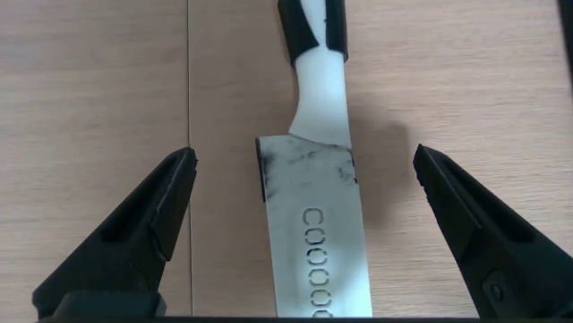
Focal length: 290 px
The woodgrain counter at (89, 90) — depth?
A. 0.173 metres B. 0.123 metres C. 0.343 metres D. 0.244 metres
A
The spot at (496, 27) — depth?
A. 0.158 metres B. 0.569 metres C. 1.080 metres D. 0.300 metres
A
The spot at (347, 89) — depth?
A. 0.088 metres B. 0.163 metres
B
The spot at (213, 125) — depth?
A. 0.169 metres B. 0.353 metres
A
The spot at (236, 286) — depth?
A. 0.248 metres B. 0.154 metres
B
The spot at (19, 51) — depth?
A. 0.178 metres B. 0.552 metres C. 0.101 metres D. 0.313 metres
A
How far are the woodgrain counter at (89, 90) and the spot at (236, 286) from each other?
A. 0.142 metres B. 0.301 metres C. 1.343 metres D. 0.636 metres
A
